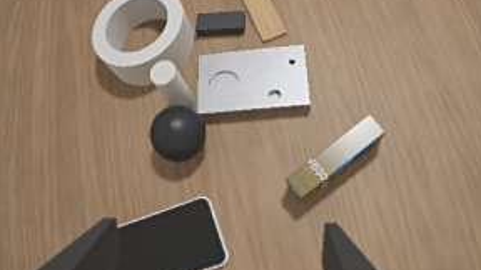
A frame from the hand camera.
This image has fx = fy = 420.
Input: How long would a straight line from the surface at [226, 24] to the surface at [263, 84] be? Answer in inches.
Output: 3.6
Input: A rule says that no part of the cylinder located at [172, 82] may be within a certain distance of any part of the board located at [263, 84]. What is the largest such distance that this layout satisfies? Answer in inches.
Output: 0.3
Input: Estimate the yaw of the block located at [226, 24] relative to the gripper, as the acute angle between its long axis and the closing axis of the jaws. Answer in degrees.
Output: 1
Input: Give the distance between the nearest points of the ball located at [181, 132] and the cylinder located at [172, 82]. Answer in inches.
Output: 0.2
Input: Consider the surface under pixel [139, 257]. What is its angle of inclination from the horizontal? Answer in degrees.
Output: 0
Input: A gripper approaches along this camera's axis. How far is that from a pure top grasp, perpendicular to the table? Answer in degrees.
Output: 21
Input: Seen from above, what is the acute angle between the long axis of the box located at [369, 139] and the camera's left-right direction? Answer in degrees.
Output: 36
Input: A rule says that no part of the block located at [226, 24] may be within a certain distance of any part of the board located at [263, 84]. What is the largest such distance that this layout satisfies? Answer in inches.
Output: 1.3
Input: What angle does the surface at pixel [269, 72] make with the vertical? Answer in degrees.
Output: 90
